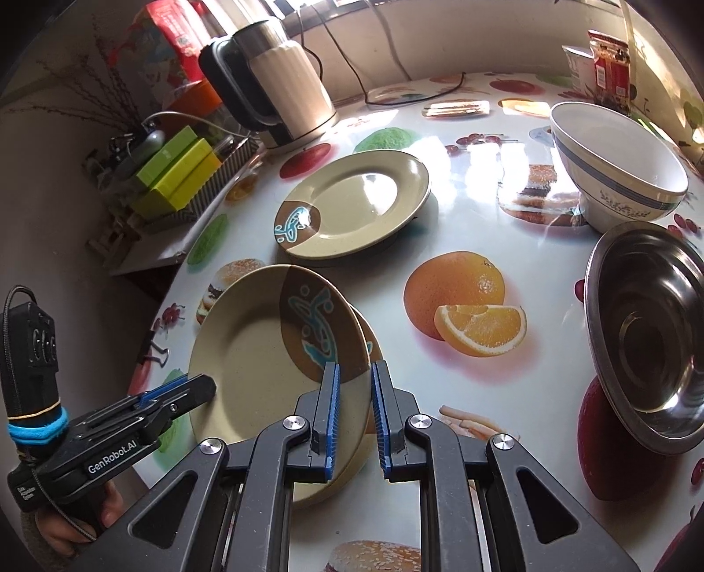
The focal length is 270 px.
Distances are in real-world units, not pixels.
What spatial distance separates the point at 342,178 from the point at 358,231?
9.1 centimetres

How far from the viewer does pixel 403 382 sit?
14.4 cm

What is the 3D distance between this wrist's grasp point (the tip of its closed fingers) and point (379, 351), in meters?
0.021

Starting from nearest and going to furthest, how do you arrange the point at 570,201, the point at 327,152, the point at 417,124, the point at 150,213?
the point at 570,201, the point at 417,124, the point at 327,152, the point at 150,213

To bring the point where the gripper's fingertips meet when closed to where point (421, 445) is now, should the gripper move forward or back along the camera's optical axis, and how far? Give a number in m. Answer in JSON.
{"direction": "back", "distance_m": 0.057}

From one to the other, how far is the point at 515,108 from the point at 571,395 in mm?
351

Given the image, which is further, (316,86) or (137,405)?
(316,86)

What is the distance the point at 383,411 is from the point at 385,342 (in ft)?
0.250

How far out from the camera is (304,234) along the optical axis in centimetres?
22.5

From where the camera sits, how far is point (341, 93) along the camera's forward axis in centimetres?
49.4

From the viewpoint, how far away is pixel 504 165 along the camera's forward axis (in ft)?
0.649

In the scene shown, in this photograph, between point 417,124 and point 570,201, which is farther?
point 417,124

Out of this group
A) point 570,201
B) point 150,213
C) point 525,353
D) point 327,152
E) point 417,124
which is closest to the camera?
point 525,353

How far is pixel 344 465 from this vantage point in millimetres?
109

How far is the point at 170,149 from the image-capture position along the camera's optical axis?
0.380m

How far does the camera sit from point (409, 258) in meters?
0.186

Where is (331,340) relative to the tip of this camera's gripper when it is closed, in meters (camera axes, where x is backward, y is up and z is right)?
(-0.009, 0.015, -0.012)

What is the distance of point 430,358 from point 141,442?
0.161m

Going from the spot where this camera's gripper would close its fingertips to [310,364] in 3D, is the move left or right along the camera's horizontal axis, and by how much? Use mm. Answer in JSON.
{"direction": "left", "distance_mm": 23}

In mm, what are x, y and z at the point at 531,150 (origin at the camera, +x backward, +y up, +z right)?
(-195, 147, 178)

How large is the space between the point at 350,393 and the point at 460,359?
64 millimetres

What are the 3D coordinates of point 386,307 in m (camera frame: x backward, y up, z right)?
(-0.173, -0.005, 0.023)

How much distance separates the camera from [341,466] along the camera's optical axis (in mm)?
109

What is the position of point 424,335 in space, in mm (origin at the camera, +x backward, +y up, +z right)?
(-154, -21, 42)

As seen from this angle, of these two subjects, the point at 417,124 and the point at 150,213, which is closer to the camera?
the point at 417,124

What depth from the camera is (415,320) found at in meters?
0.160

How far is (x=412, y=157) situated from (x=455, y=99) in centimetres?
21.5
